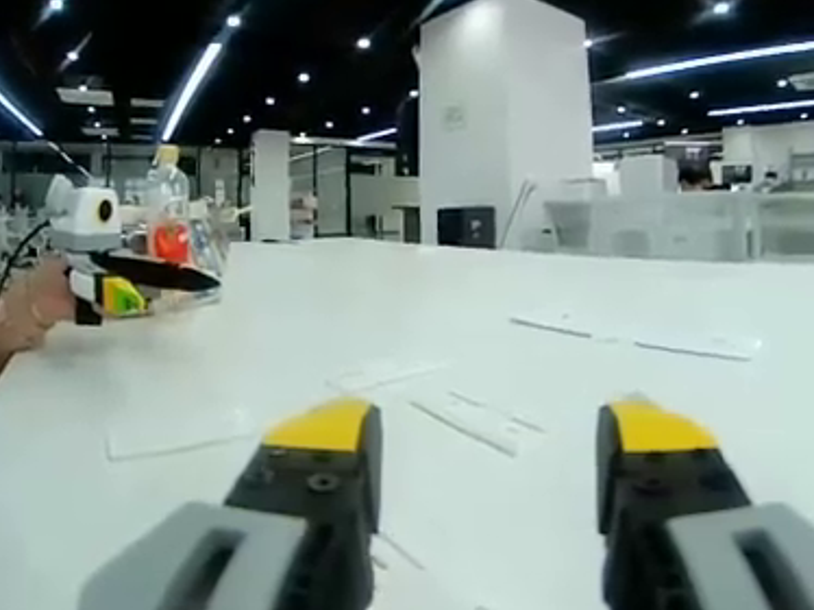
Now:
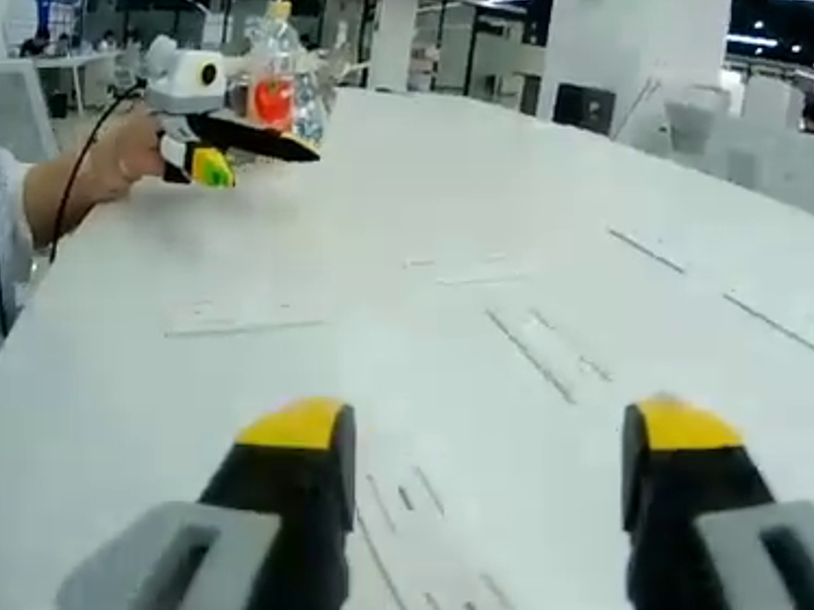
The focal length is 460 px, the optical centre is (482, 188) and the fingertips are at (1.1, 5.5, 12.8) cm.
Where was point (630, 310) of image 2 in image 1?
[548, 375]
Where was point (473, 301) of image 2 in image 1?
[395, 397]
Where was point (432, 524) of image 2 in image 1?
[414, 578]
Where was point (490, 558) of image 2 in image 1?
[480, 596]
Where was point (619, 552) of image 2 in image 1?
[595, 556]
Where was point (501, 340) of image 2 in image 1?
[431, 423]
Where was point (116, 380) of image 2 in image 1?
[63, 500]
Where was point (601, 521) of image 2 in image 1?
[571, 544]
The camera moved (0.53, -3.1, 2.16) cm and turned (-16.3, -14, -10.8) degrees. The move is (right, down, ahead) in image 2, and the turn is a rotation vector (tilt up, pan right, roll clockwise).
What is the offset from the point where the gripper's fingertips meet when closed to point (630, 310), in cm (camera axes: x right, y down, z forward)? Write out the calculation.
Match in image 1: (548, 375)
Lens distortion: too large to triangulate
Depth ≈ 35.3 cm
Right of the camera ≈ 12.0 cm
Down from the camera ≈ 10.0 cm
Offset = (right, down, depth) − fingertips = (12.0, 10.0, 35.3) − (1.1, 5.5, 12.8) = (10.9, 4.5, 22.5) cm
Is that point where the fingertips would close? no
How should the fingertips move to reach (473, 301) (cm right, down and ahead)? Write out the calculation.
Match in image 1: (395, 397)
Lens distortion: too large to triangulate
Depth ≈ 33.8 cm
Right of the camera ≈ -0.7 cm
Down from the camera ≈ 8.5 cm
Offset = (right, down, depth) − fingertips = (-0.7, 8.5, 33.8) − (1.1, 5.5, 12.8) = (-1.8, 3.0, 21.0) cm
Is that point where the fingertips would close? no
